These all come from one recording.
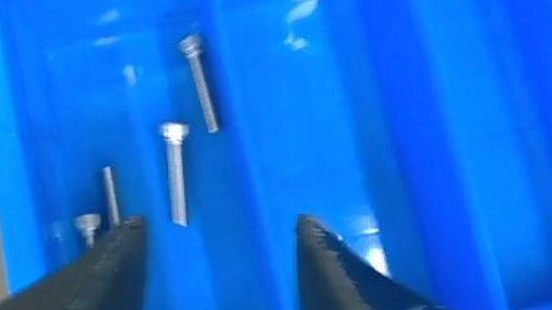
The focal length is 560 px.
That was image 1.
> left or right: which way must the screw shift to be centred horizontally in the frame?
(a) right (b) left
(a) right
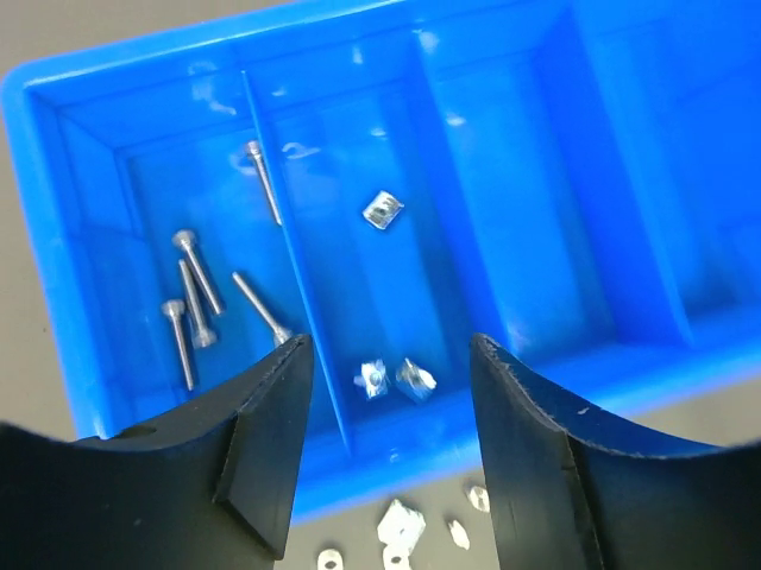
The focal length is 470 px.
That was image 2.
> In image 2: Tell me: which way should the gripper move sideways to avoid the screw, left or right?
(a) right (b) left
(a) right
